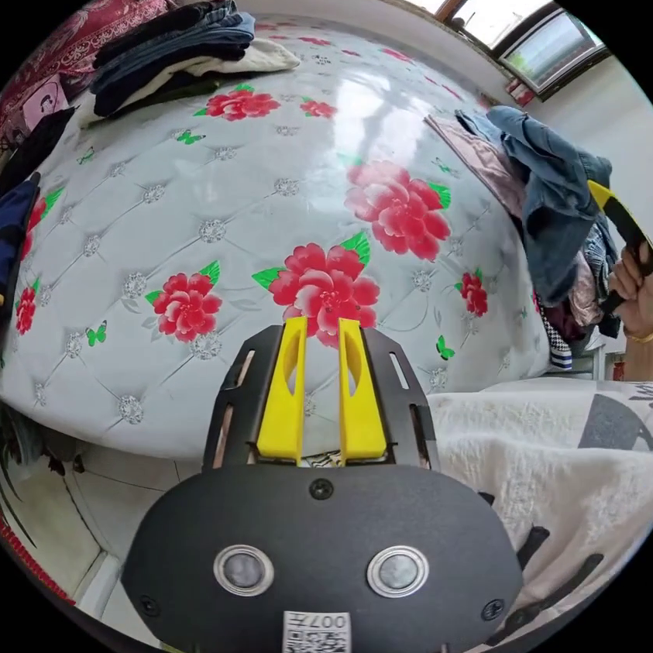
Q: Does the surface at (426, 170) lie beyond 0.8 m of the camera?
A: No
Q: What is the depth value of the surface at (387, 418)? Roughly is fine.
A: Maybe 0.07 m.
Q: How far into the scene is the surface at (369, 185), counting from the camera? Roughly is fine.
A: 0.35 m from the camera.
Q: Which object lies further away from the lens, the surface at (239, 338) or the surface at (420, 321)?
A: Farther: the surface at (420, 321)
Q: What is the distance between the camera and the surface at (504, 211)? Roughly is fine.
A: Roughly 0.50 m from the viewpoint.
Q: Give me the depth of the surface at (189, 446). Roughly is fine.
A: 0.22 m or so.
